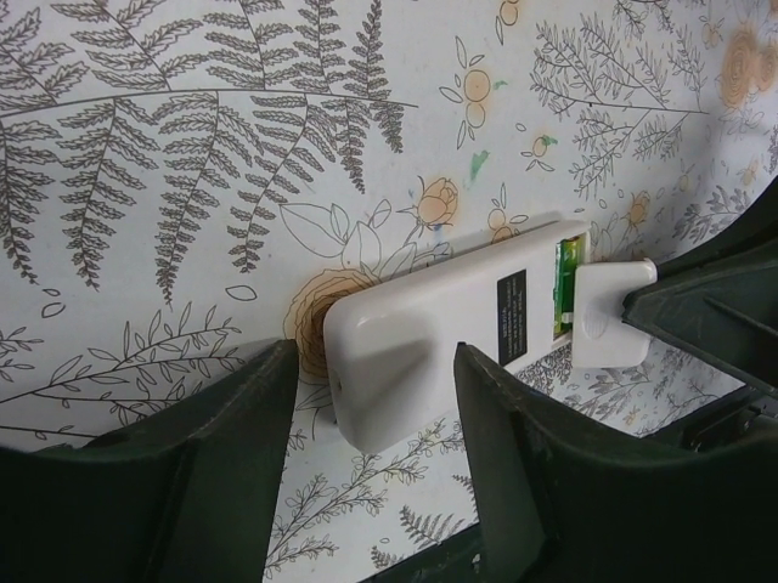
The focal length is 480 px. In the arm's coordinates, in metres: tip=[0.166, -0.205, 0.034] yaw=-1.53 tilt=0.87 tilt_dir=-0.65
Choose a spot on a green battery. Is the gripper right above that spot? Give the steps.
Green battery: pixel (571, 248)
Going straight down, the gripper lands at: (375, 353)
Gap right in the picture ≈ 0.101 m
Gap up in the picture ≈ 0.025 m
Picture right, in the arm's axes = (cos(yaw), sin(yaw)) = (cos(-1.53), sin(-1.53)) = (0.041, -0.999)
Picture up, in the arm's axes = (-sin(yaw), cos(yaw)) = (0.999, 0.041)
Move = gap right * picture right + gap up * picture up = 0.101 * (0.041, -0.999) + 0.025 * (0.999, 0.041) = (0.029, -0.100) m
Goal = tip + move = (0.166, -0.205) + (0.029, -0.100) = (0.195, -0.305) m
Distance to move = sqrt(0.029^2 + (-0.100)^2) = 0.104 m
Lined up (within 0.02 m)? 0.104 >= 0.02, so no
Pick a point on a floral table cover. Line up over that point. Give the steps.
Floral table cover: pixel (223, 167)
Going straight down, the gripper lands at: (375, 353)
Gap right in the picture ≈ -0.038 m
Gap up in the picture ≈ 0.057 m
Picture right, in the arm's axes = (cos(yaw), sin(yaw)) = (cos(-1.53), sin(-1.53)) = (0.041, -0.999)
Picture up, in the arm's axes = (-sin(yaw), cos(yaw)) = (0.999, 0.041)
Move = gap right * picture right + gap up * picture up = -0.038 * (0.041, -0.999) + 0.057 * (0.999, 0.041) = (0.055, 0.040) m
Goal = tip + move = (0.166, -0.205) + (0.055, 0.040) = (0.221, -0.165) m
Distance to move = sqrt(0.055^2 + 0.040^2) = 0.068 m
Lined up before the move (within 0.02 m)? 0.068 >= 0.02, so no
